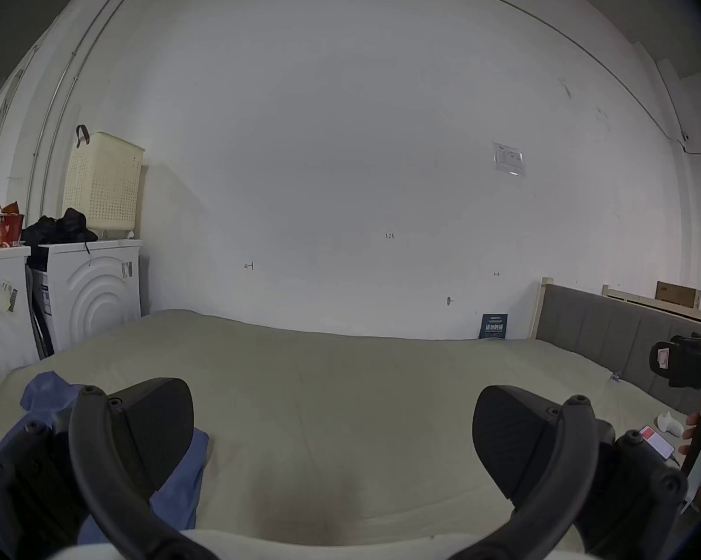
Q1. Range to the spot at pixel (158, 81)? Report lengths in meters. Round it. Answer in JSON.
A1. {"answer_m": 0.89}

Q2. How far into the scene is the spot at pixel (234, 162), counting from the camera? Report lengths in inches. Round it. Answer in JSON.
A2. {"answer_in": 40}

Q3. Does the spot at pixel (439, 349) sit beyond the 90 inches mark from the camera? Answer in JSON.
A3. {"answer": false}

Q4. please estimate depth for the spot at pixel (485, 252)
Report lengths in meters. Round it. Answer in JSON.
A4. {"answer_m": 1.16}

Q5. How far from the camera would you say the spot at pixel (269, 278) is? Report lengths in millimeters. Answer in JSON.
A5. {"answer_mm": 1119}

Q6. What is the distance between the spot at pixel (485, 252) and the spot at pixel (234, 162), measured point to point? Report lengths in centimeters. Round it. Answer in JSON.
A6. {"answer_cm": 132}

